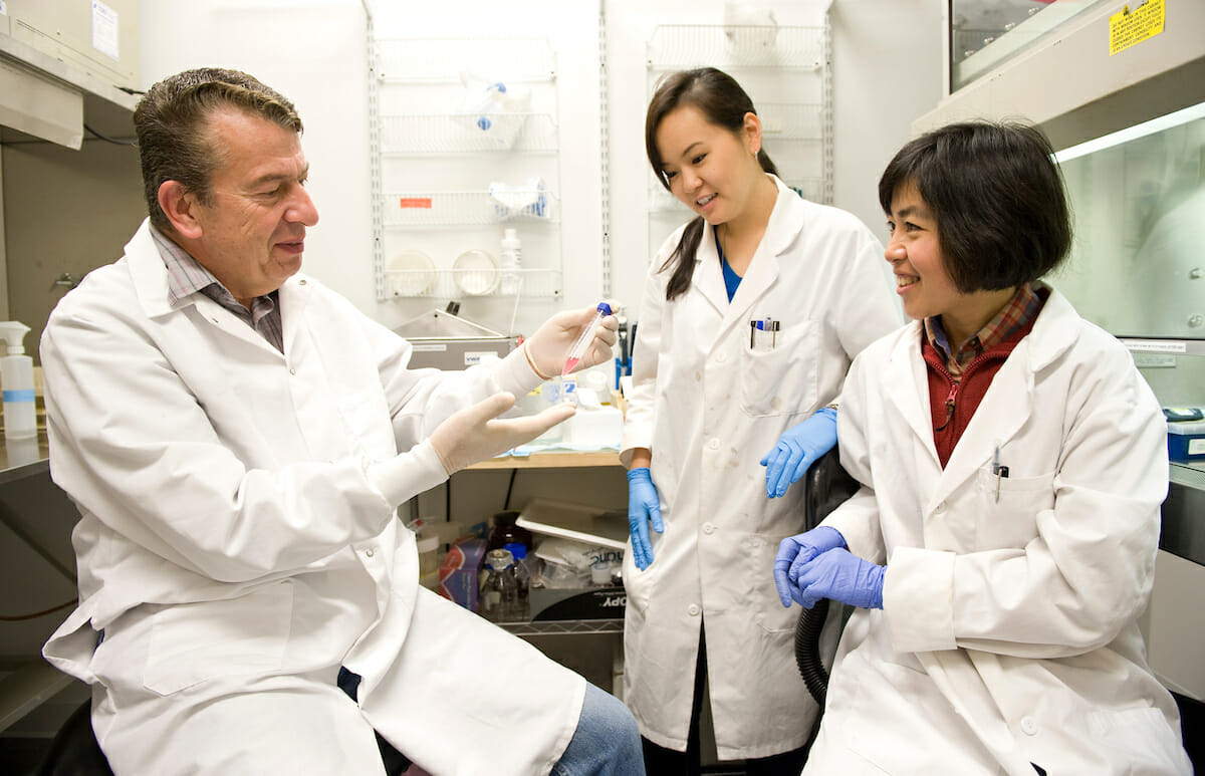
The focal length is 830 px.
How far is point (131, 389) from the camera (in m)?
1.010
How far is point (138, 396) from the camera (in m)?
1.009
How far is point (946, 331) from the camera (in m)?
1.160
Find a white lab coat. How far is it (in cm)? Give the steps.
Pixel: (724, 473)
Edges: (681, 747), (787, 188)
Apparent size = √((787 - 681)² + (747 - 188)²) = 569 px
Actual size ≈ 93.6 cm
Distance from the camera = focal length × actual size / apparent size = 830 × 93.6 / 569 = 136.5 cm
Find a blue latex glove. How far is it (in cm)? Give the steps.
Pixel: (643, 515)
Edges: (641, 467), (644, 569)
Apparent size = √((644 - 641)² + (569 - 467)²) = 102 px
Actual size ≈ 17.7 cm
Distance from the camera = focal length × actual size / apparent size = 830 × 17.7 / 102 = 144.0 cm
